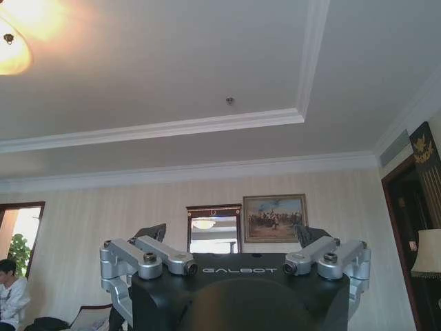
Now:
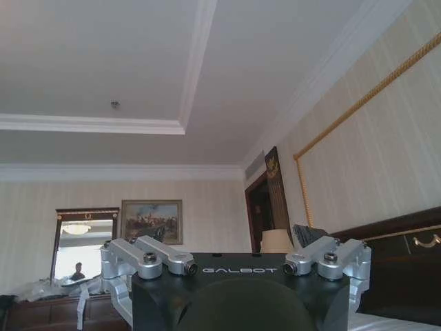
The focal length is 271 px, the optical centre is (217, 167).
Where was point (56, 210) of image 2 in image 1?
[186, 207]
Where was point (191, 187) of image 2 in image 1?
[314, 179]
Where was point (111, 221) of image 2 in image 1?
[234, 217]
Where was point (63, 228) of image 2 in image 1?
[193, 223]
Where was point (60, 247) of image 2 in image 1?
[192, 240]
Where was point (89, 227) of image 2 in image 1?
[214, 223]
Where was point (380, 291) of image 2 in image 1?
out of view
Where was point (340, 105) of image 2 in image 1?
out of view
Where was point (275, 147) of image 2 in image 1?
[425, 123]
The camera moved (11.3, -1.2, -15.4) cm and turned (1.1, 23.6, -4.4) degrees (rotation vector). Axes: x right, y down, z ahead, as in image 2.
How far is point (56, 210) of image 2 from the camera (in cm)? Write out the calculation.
In image 1: (186, 207)
Lens distortion: small
With the camera's turn undone = (186, 207) rotated by (-1.1, -23.6, 4.4) degrees = (56, 211)
Shift in y = 211 - 210 = 1 px, too small to triangulate
Estimated depth: about 338.9 cm
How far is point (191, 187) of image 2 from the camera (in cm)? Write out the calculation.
In image 1: (314, 179)
Lens distortion: small
With the camera's turn undone = (314, 179) rotated by (-1.1, -23.6, 4.4) degrees = (197, 186)
Shift in x = 197 - 191 = 6 px, too small to triangulate
Estimated depth: about 399.1 cm
